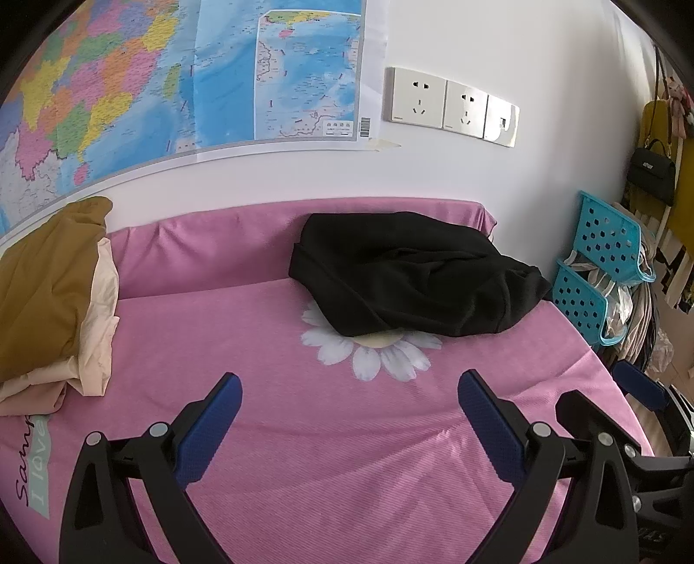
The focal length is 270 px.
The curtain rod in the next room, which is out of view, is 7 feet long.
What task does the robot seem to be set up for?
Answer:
Probably handling or folding cloth
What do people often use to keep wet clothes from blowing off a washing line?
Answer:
Clothes pegs
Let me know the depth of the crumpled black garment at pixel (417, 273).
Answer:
314 mm
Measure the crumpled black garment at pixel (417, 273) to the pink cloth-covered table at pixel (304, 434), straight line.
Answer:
221 mm
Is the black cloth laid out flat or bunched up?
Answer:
The black cloth is bunched up in a loose heap.
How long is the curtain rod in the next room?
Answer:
7 feet
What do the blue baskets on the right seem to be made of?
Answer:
Plastic
